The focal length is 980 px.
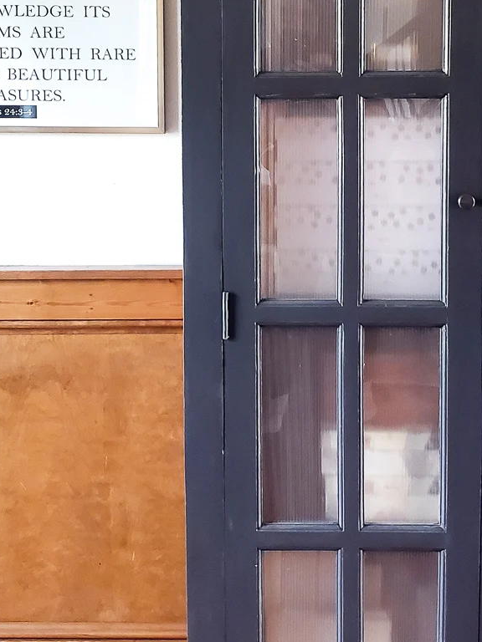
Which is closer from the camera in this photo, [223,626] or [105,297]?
[223,626]

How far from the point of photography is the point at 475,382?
1699mm

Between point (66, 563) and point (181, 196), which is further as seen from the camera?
point (66, 563)

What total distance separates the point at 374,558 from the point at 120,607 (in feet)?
2.48

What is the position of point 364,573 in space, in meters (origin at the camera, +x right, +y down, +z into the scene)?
(0.22, 0.44, 1.81)

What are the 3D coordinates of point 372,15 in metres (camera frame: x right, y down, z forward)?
(0.22, -0.51, 1.58)

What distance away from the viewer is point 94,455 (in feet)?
7.40

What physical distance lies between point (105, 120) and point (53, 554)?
0.98 meters

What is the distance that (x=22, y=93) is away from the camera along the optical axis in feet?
6.87

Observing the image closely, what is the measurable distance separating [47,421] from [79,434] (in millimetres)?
78

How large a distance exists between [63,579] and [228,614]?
2.03 feet

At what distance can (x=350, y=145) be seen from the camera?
1.61 meters

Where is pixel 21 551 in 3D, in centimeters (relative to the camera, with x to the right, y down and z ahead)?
(-49, 50, 230)

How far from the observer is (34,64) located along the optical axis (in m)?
2.08

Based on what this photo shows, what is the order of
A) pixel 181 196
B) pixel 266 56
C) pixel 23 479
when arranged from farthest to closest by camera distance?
pixel 23 479 → pixel 181 196 → pixel 266 56

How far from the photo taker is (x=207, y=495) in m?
1.78

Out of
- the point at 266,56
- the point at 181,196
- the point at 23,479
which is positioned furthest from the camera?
the point at 23,479

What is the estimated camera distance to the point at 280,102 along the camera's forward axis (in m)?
1.62

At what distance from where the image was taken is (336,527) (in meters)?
1.78

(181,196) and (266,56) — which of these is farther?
(181,196)

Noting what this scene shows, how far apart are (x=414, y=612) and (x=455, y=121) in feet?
2.86

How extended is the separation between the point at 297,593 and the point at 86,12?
1.24 m

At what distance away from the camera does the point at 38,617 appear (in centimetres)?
234
